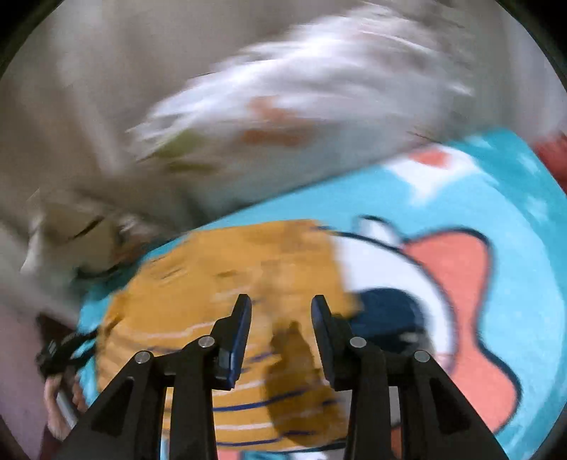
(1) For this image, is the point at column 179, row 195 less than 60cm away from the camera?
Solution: yep
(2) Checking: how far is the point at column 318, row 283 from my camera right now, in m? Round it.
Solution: Depth: 0.20m.
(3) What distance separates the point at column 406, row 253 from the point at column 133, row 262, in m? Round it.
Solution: Somewhere around 0.47m.
